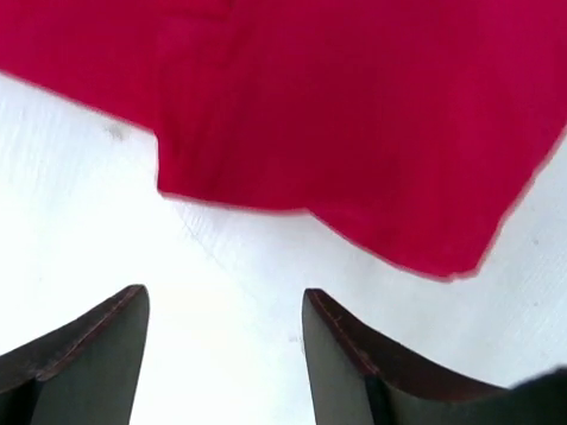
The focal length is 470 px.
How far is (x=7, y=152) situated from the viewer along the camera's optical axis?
0.259m

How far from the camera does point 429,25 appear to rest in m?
0.236

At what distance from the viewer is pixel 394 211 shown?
25.3cm

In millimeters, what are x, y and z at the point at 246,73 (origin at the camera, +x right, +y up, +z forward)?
(-18, 68, 230)

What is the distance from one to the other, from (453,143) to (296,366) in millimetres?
163

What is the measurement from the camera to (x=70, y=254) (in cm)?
27.6

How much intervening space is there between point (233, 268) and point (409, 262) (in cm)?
10.1

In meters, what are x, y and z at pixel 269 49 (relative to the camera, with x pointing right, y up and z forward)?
(-0.007, 0.078, 0.227)

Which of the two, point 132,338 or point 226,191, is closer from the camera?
point 132,338

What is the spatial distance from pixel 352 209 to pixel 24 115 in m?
0.191

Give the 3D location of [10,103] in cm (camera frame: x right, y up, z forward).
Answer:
(-15.4, 6.2, 25.3)

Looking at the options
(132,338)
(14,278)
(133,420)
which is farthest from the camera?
(133,420)

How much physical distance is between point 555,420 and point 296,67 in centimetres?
21.2

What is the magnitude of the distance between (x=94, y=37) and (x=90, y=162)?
67 mm

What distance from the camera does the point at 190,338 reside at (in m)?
0.291

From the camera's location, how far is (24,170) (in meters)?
0.262

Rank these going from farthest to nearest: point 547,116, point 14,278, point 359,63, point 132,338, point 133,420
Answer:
point 133,420 → point 14,278 → point 547,116 → point 359,63 → point 132,338

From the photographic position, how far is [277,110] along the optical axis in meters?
0.234

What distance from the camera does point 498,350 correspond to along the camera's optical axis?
0.294 meters

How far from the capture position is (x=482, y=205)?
0.849 feet

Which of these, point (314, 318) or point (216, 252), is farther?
point (216, 252)

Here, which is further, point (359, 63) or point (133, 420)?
point (133, 420)
